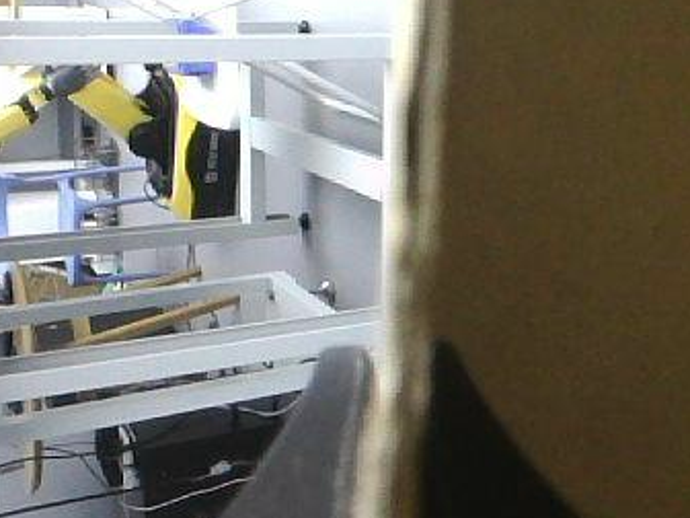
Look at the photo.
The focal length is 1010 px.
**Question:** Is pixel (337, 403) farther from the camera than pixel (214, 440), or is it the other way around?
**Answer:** Pixel (214, 440)

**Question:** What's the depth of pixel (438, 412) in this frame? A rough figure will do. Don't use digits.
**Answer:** Ninety-nine millimetres

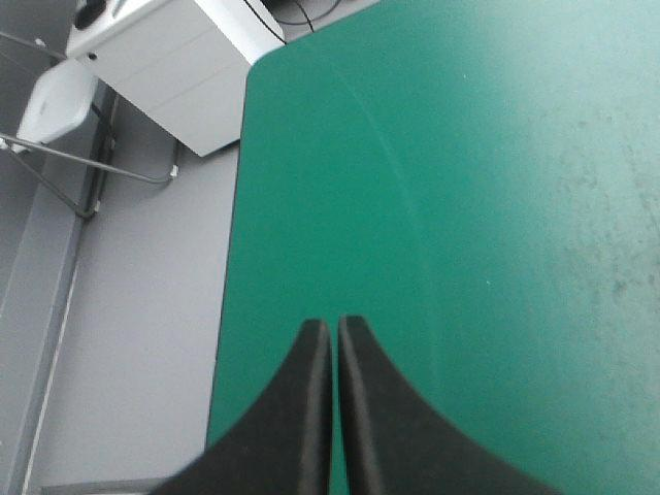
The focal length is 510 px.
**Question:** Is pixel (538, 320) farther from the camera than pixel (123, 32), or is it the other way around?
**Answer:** Pixel (123, 32)

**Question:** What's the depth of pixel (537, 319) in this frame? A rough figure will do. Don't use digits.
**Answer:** Three hundred thirty-three millimetres

